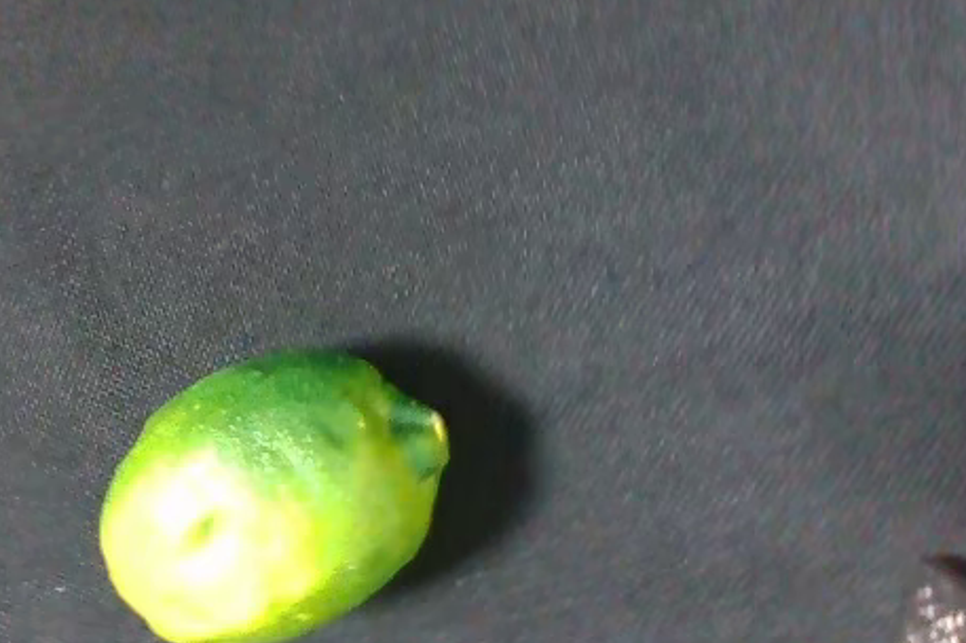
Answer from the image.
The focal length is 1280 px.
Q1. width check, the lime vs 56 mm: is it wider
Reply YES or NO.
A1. YES

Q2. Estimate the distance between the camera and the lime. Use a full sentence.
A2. Along the camera's viewing axis, the lime is 271 mm out.

